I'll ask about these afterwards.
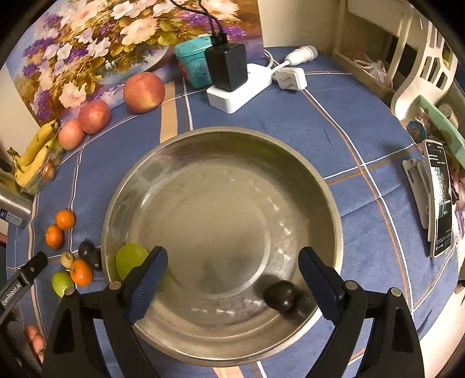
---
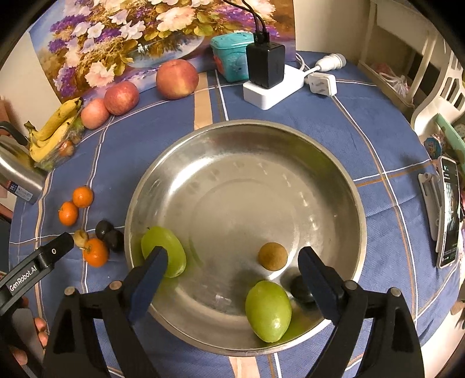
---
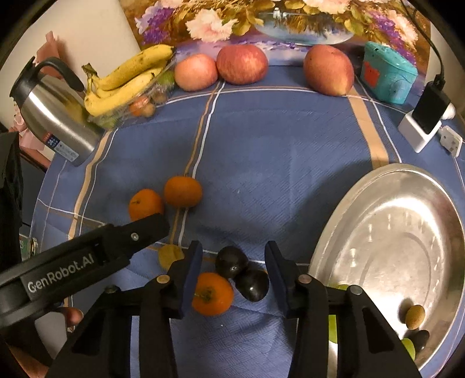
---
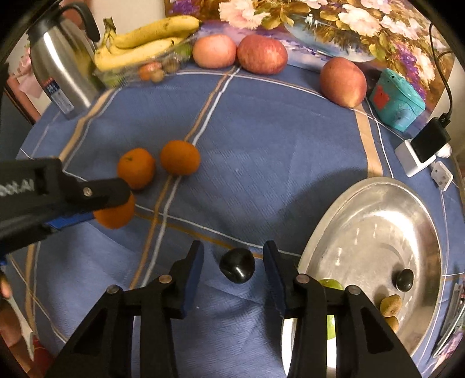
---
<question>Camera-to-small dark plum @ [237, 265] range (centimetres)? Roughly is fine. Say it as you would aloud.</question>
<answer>Twelve centimetres</answer>
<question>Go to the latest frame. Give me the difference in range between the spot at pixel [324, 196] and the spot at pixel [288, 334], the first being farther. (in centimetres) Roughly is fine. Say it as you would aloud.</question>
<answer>Six centimetres</answer>
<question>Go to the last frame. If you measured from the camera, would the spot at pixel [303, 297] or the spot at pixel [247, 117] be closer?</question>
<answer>The spot at pixel [303, 297]</answer>
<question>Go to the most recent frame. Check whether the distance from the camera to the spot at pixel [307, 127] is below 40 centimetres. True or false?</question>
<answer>True</answer>
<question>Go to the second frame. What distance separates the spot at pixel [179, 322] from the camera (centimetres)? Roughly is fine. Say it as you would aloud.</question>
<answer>Twelve centimetres</answer>
